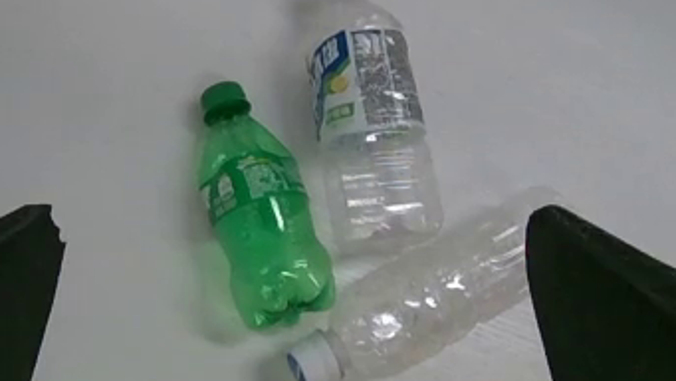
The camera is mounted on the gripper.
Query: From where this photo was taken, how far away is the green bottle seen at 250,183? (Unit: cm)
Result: The distance from the camera to the green bottle seen at 250,183 is 46.1 centimeters.
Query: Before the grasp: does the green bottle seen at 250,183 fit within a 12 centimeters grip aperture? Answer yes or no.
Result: Yes.
